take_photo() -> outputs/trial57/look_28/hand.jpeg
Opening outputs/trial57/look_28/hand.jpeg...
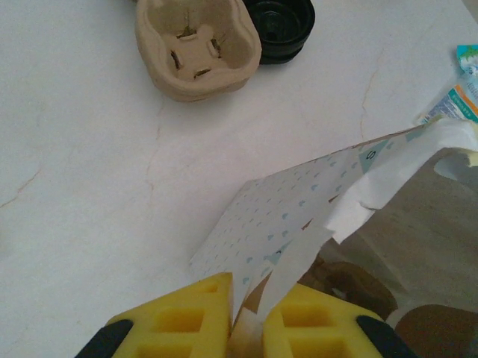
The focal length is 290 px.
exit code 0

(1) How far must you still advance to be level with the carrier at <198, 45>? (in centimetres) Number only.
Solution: 26.8
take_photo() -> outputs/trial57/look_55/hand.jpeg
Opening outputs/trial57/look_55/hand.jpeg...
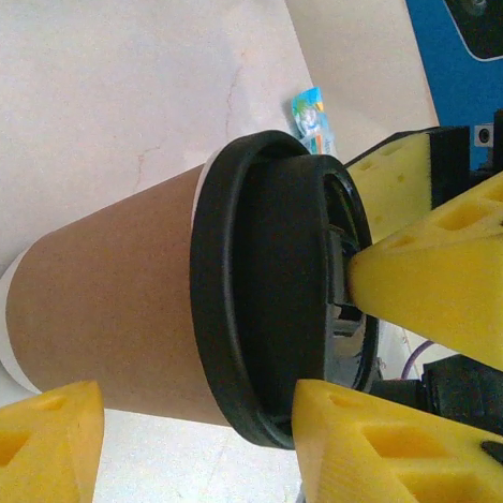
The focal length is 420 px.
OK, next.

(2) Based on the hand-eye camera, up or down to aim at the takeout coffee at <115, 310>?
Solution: up
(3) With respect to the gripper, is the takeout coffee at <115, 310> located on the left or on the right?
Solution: left
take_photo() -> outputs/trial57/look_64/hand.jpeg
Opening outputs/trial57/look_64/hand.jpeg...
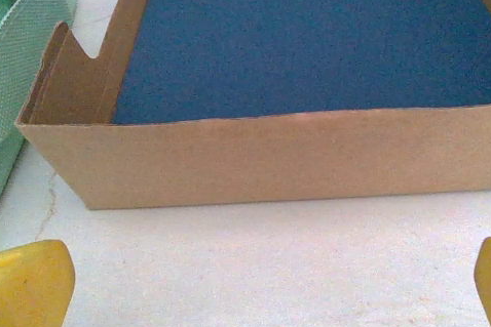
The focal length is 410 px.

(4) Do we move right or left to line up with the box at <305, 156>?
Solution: right
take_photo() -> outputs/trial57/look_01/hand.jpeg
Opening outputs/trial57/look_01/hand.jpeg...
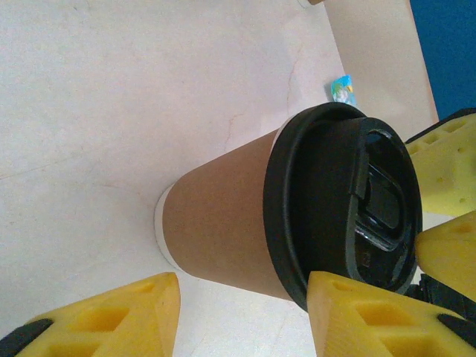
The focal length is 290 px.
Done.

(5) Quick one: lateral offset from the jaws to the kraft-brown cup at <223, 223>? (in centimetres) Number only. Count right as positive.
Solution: -0.8
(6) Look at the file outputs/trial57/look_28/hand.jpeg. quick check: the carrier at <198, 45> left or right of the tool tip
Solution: left
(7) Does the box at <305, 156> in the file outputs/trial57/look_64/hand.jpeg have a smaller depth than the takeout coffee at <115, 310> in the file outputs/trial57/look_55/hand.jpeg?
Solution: no
